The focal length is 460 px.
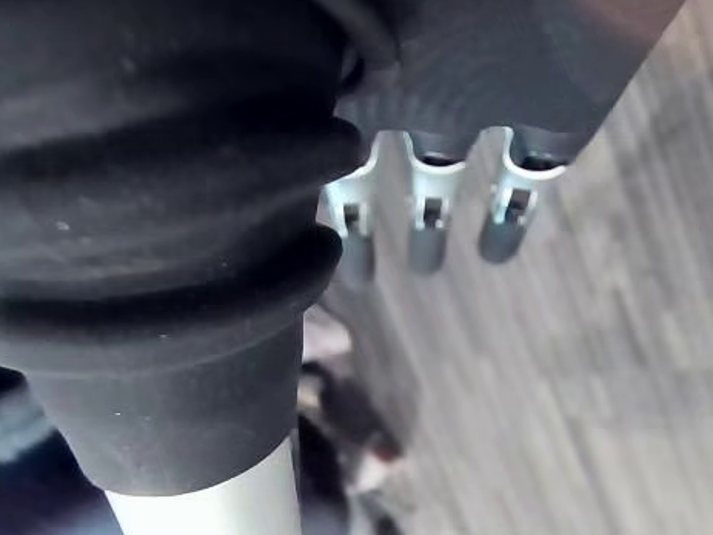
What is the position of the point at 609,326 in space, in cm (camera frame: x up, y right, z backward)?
(-9.7, 42.1, -74.1)

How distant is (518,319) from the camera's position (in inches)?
34.67

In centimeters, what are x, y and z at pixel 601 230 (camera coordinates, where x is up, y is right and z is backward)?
(5.7, 37.8, -70.3)

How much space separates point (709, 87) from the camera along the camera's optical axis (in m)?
0.552

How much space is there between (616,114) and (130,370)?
733 millimetres

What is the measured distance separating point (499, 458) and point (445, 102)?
1.144m

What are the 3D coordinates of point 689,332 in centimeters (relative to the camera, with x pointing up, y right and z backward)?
(-9.4, 49.1, -64.5)

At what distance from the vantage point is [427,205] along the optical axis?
165 mm

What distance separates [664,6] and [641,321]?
75.6 cm

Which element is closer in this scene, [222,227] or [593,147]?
[222,227]

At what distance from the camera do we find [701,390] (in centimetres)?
65.6

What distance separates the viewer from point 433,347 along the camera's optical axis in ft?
3.641

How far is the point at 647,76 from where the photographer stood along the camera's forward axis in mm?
599

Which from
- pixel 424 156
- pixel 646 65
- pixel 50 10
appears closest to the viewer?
pixel 50 10

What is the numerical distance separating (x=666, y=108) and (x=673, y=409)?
1.502ft

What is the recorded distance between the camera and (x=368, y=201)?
149 mm

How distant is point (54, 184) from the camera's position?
45 mm

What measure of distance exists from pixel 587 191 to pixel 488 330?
35.7 centimetres

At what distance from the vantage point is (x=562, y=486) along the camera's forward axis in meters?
0.933

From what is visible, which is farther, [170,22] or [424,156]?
[424,156]

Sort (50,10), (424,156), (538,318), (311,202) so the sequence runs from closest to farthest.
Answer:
(50,10)
(311,202)
(424,156)
(538,318)

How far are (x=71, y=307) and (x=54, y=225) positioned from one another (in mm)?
12

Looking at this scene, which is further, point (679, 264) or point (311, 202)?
point (679, 264)
